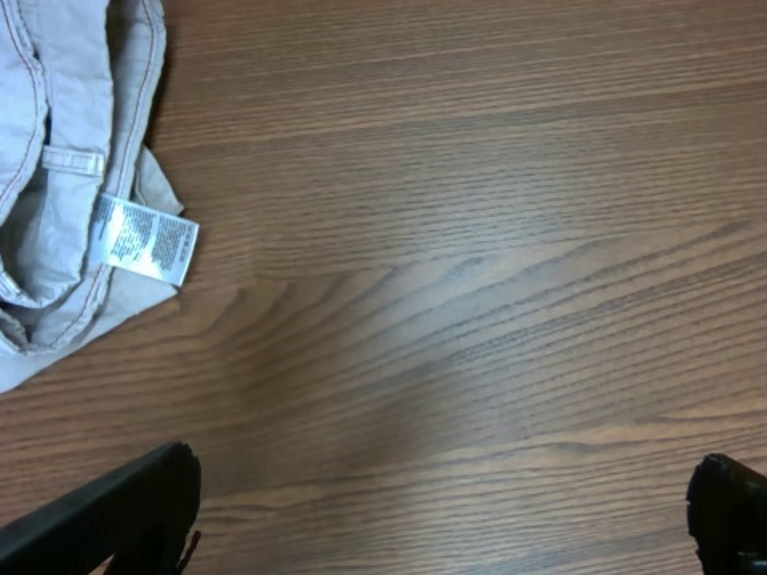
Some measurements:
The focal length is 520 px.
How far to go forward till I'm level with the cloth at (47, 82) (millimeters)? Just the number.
217
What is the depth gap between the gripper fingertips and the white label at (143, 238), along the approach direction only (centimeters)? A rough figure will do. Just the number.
20
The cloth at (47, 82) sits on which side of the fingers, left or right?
left
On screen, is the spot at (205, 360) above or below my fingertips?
above
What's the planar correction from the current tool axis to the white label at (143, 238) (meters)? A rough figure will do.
left 0.17 and down 0.03
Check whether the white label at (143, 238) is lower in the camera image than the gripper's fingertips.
no
